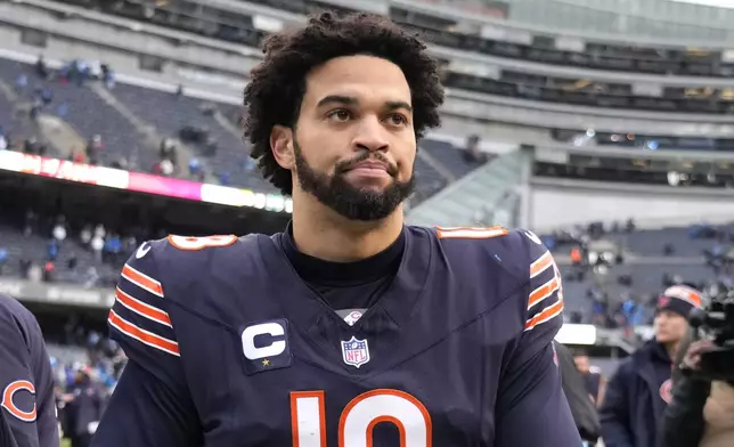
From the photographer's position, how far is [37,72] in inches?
1133

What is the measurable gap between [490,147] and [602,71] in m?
7.25

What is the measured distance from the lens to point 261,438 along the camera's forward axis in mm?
2115

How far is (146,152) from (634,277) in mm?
16488

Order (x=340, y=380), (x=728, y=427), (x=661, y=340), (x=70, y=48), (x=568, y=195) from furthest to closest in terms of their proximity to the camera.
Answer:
(x=568, y=195) > (x=70, y=48) > (x=661, y=340) > (x=728, y=427) > (x=340, y=380)

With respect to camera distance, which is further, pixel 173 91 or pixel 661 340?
pixel 173 91

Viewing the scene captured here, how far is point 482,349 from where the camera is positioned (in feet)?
7.30

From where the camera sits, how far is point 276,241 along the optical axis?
8.09ft

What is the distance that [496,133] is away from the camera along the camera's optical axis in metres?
44.0

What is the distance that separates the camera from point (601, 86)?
47.3 meters

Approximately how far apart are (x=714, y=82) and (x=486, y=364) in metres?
47.5

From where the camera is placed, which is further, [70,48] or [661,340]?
[70,48]

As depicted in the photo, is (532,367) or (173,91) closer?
(532,367)

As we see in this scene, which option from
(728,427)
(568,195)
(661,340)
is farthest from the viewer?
(568,195)

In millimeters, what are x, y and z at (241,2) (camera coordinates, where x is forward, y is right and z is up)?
(37531, -4345, 7609)

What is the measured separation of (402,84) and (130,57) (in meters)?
32.2

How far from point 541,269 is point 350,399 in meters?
0.52

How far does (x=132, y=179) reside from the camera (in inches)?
983

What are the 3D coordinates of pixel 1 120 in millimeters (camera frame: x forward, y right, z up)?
(24359, -8180, 2310)

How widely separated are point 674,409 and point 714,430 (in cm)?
12

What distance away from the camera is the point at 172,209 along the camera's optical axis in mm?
27469

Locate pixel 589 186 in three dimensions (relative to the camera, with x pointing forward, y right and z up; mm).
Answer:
(44031, 9020, 1499)

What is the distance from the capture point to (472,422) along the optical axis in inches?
84.8
